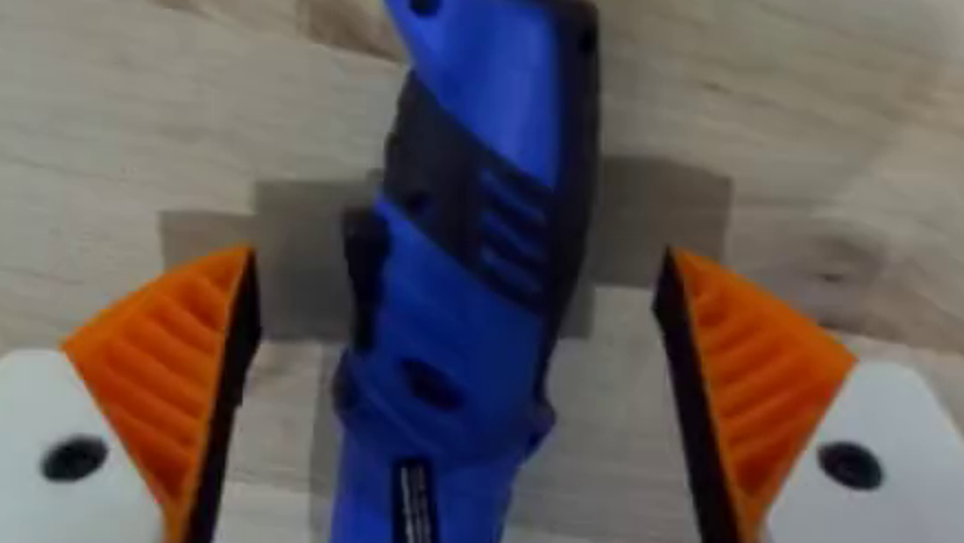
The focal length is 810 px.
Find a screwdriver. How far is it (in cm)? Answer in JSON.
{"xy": [470, 265], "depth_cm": 18.0}
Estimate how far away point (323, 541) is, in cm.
26.6
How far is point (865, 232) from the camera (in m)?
0.22
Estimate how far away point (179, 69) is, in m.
0.20
